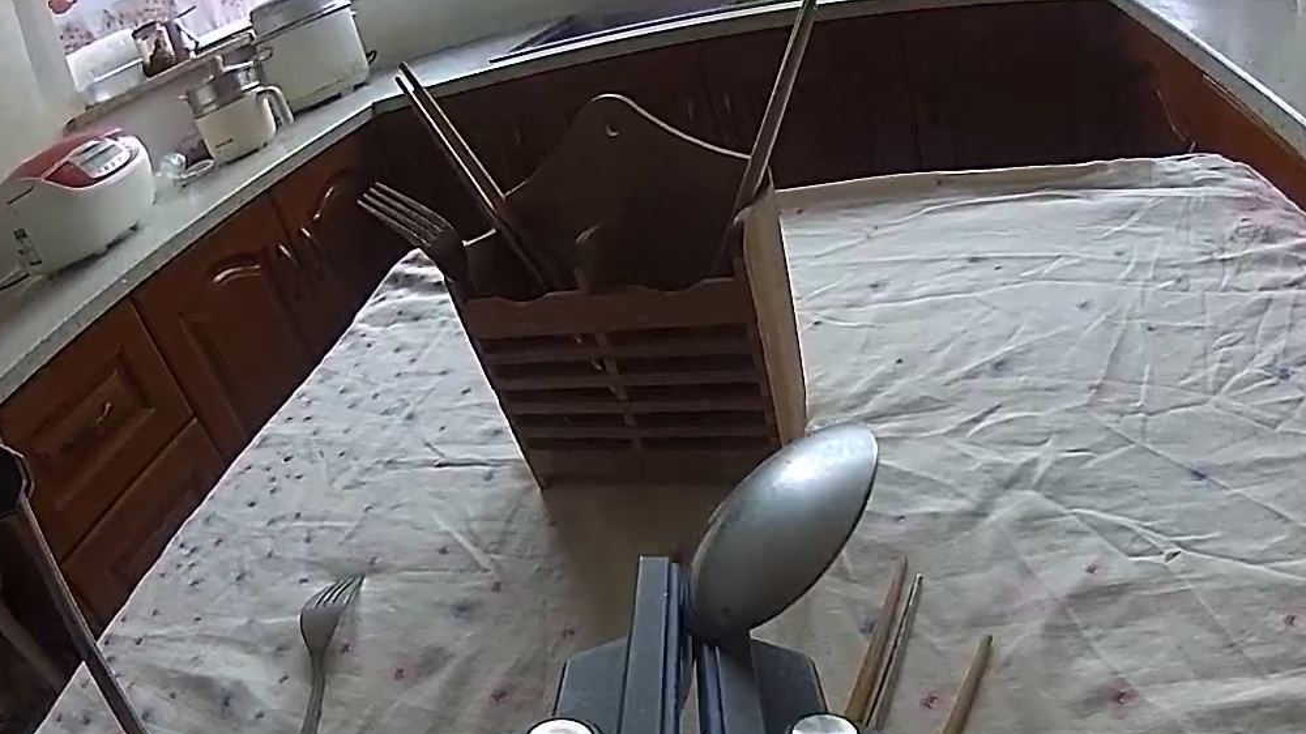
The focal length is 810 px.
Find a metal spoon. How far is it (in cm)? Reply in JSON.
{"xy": [781, 536], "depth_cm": 10.2}
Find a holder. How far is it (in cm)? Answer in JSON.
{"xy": [644, 376], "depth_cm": 37.6}
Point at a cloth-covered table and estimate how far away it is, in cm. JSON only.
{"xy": [1181, 457], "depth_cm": 33.3}
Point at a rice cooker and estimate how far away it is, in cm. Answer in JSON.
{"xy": [71, 196], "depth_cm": 106.6}
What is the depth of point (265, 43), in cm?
170.8
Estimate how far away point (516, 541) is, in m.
0.407
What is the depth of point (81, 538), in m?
0.922
